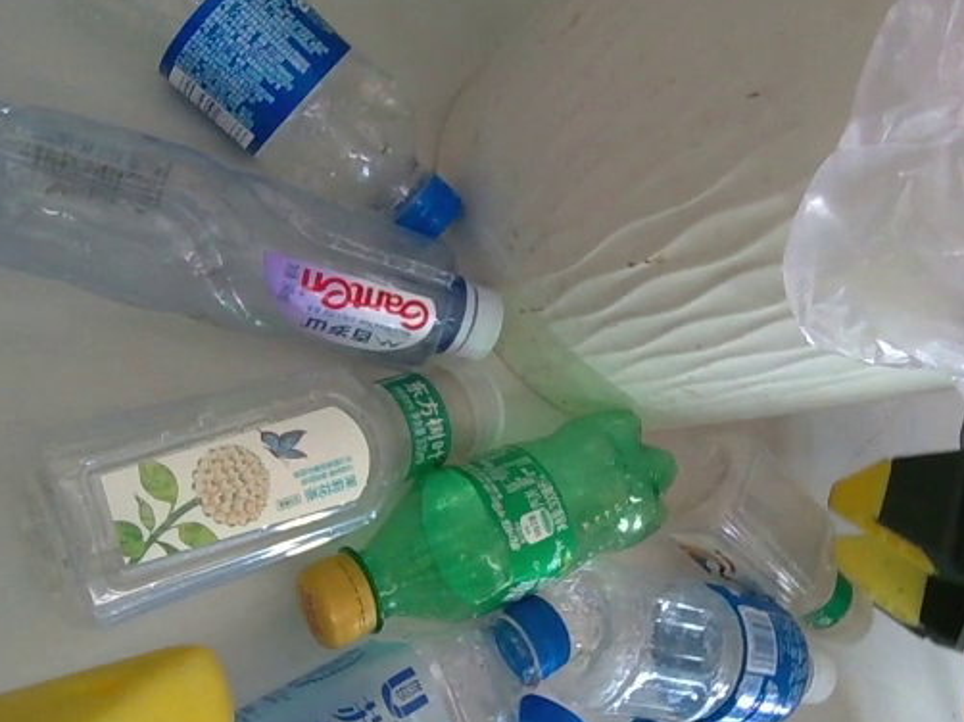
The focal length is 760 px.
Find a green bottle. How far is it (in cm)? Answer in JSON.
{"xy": [498, 529], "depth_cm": 27.1}
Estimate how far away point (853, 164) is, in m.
0.161
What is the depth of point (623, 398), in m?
0.334
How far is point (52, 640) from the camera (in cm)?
23.5
